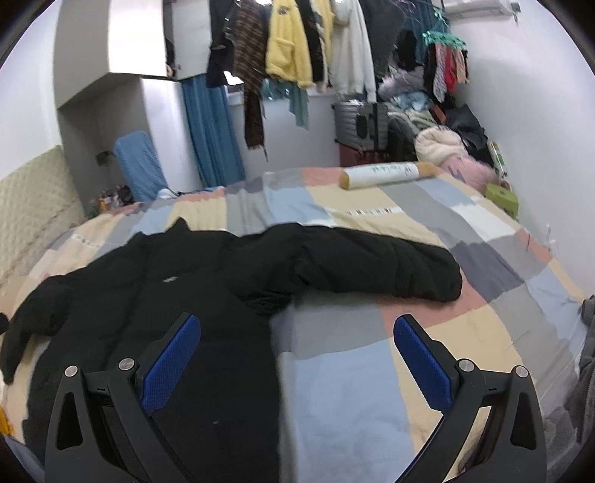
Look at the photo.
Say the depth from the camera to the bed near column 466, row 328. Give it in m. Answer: 0.299 m
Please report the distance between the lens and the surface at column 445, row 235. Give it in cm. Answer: 50.5 cm
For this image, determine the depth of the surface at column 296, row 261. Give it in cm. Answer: 36.6 cm
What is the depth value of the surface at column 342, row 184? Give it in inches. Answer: 30.3 in
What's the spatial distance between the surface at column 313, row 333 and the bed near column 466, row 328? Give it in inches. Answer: 10.7 in
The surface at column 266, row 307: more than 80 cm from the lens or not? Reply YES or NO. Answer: NO
